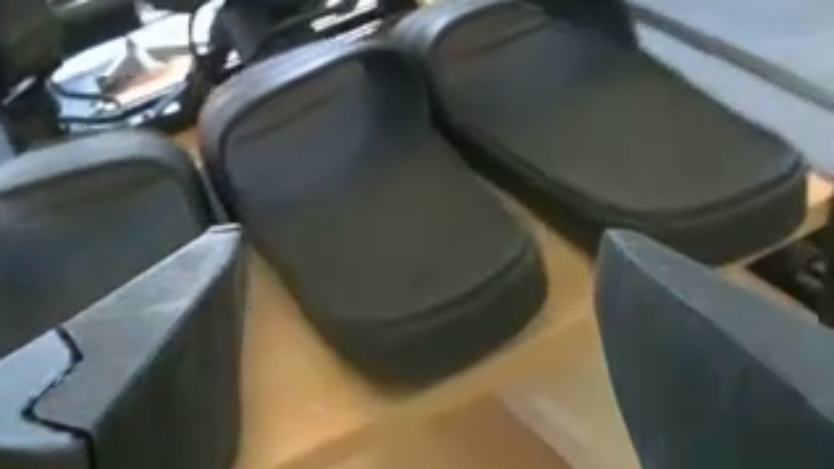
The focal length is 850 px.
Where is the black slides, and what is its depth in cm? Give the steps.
Position in the image: (389, 213)
Edge pixels: (276, 271), (457, 155)
Size in the image = √((457 - 276)² + (271 - 155)²) = 215 px
True size ≈ 8.1 cm
Depth = focal length × true size / size in the image = 850 × 8.1 / 215 = 32.0 cm
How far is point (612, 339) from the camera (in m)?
0.099
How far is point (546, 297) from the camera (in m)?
0.273
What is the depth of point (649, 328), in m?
0.089
